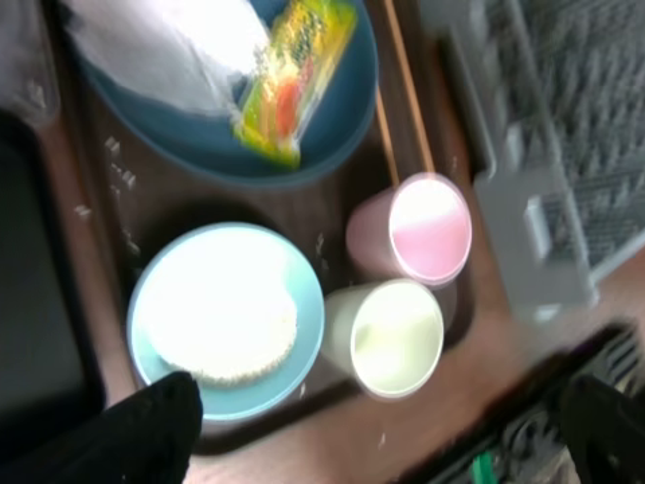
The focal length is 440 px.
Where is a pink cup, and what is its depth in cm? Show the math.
Pixel: (409, 235)
Endpoints: (353, 217), (471, 236)
Span in pixels = sqrt((471 - 353)^2 + (236 - 217)^2) = 120 px
True span ≈ 9.4 cm
Distance from the camera = focal length * true span / span in pixels = 440 * 9.4 / 120 = 34.5 cm
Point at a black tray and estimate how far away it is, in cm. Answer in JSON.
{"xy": [160, 200], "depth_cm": 29.4}
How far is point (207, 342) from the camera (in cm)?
30.0
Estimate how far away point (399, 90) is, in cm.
41.3
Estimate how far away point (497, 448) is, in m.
0.43
